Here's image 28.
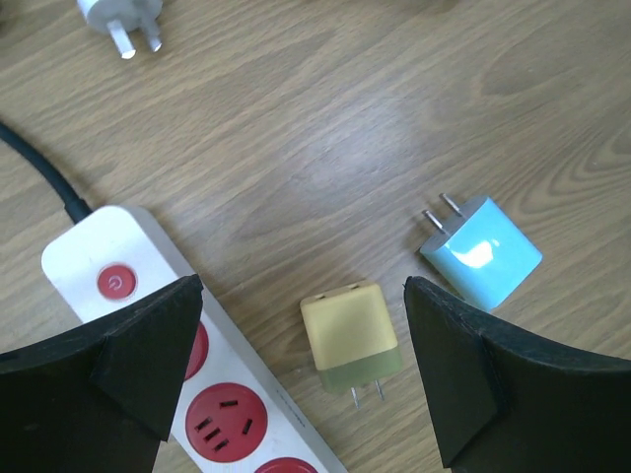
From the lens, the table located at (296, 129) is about 20.4 cm away.
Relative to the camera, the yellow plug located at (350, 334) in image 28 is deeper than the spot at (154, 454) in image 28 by 7.5 cm.
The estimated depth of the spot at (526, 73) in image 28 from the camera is 21.5 cm.
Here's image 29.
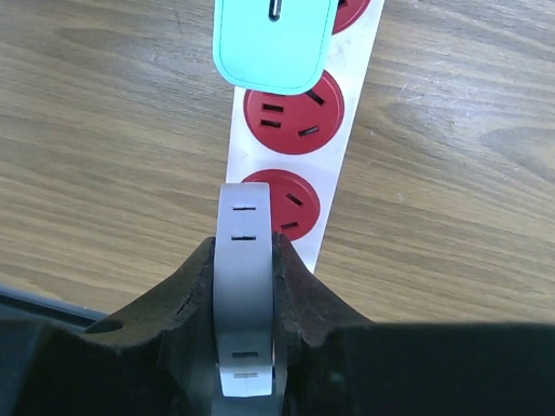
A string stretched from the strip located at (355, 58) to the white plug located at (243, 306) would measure 9.1 cm.
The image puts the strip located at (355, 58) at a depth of 14.6 cm.
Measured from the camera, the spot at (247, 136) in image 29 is 16.7 cm away.
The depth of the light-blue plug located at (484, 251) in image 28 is 18.7 cm.
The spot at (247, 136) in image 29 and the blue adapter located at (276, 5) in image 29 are 7.4 cm apart.
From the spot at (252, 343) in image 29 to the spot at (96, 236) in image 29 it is 15.8 cm.
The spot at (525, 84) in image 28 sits 21.5 cm from the camera.
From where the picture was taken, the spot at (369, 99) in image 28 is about 20.7 cm away.
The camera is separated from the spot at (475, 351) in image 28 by 8.7 cm.
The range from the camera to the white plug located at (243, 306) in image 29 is 11.6 cm.
